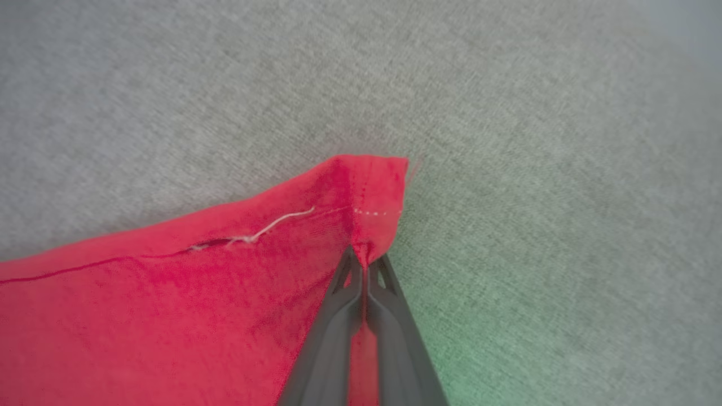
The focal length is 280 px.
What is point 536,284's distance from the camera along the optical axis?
11.4 centimetres

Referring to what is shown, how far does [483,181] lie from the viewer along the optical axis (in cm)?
11.2

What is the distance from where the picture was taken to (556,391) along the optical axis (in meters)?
0.115

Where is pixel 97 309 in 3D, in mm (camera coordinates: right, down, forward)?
(-90, 37, 92)

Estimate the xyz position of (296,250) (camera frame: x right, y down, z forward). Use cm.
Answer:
(-2.2, 1.7, 10.0)

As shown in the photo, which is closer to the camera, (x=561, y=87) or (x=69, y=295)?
(x=69, y=295)

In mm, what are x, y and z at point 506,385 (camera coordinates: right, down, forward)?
(60, 75, 112)

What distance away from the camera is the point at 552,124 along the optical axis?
0.390ft

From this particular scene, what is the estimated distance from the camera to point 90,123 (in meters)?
0.098

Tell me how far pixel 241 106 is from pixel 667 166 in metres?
0.195

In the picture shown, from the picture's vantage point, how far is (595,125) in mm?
123

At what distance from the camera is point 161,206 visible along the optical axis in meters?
0.100

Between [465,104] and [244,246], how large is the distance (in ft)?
0.332

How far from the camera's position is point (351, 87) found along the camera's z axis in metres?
0.108

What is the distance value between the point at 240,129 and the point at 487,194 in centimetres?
9.9

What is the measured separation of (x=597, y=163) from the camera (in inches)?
4.76

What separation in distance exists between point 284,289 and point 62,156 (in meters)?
0.095

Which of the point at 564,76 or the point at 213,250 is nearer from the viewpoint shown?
the point at 213,250

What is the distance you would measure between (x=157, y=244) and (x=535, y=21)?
0.590 feet

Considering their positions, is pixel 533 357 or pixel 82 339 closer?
pixel 82 339

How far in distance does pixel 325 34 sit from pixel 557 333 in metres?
0.155
